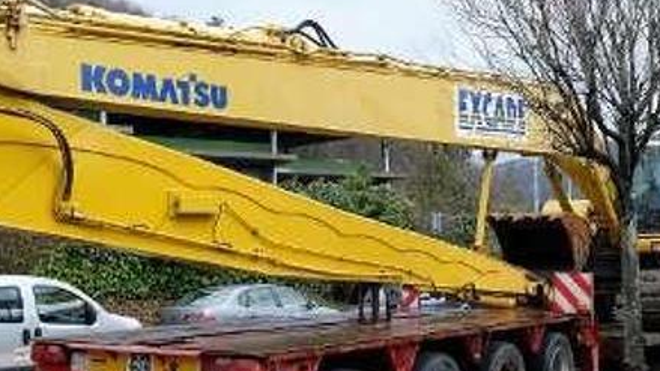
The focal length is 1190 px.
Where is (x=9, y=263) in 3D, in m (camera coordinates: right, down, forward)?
(-6.02, 1.49, 23.10)

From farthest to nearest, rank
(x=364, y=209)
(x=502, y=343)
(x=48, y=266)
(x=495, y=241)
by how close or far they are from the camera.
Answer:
1. (x=364, y=209)
2. (x=48, y=266)
3. (x=495, y=241)
4. (x=502, y=343)

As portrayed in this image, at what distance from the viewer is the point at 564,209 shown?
14.5 metres

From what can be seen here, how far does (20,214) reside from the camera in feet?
26.2

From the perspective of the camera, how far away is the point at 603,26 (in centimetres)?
1065

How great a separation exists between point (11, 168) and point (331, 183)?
25947 millimetres

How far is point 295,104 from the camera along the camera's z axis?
947 cm

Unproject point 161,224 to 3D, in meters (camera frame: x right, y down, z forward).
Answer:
(-1.20, 0.28, 8.68)

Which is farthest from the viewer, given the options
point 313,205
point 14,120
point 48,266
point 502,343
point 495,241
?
point 48,266

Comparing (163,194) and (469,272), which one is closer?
(163,194)

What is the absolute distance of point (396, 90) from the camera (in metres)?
10.5

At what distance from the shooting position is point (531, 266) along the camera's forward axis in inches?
587

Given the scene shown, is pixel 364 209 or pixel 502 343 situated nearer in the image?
pixel 502 343

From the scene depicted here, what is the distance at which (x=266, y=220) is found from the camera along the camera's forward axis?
9.46 metres

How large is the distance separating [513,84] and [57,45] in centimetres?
510

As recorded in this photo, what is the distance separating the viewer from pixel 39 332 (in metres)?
15.3

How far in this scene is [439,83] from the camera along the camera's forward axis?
1103 cm

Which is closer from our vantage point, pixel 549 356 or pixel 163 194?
pixel 163 194

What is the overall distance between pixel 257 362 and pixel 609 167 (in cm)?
414

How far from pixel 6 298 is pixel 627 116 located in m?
8.36

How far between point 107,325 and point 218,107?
8.20 metres

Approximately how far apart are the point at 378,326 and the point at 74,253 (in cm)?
1452

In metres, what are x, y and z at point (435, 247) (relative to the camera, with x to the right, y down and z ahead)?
(1.01, 0.59, 11.42)
